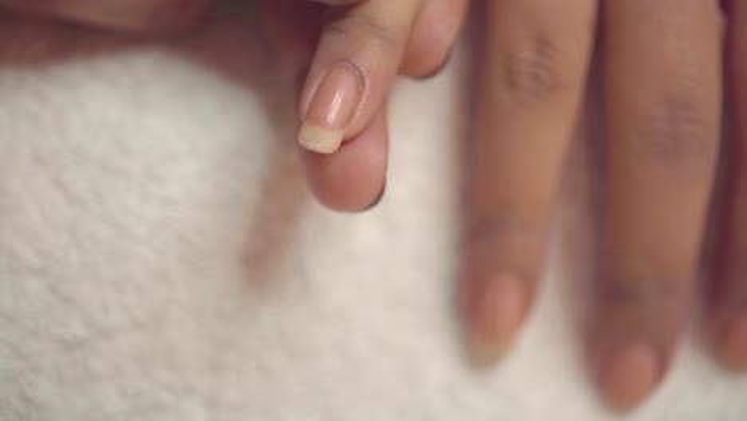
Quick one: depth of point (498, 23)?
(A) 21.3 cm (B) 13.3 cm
A

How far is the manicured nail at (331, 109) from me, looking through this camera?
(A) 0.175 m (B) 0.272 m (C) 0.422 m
A

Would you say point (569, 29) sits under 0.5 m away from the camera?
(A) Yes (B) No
A

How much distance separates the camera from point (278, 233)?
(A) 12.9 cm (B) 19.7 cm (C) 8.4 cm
B

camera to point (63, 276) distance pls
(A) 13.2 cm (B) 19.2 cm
B

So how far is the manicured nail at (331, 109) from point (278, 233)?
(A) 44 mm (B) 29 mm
B

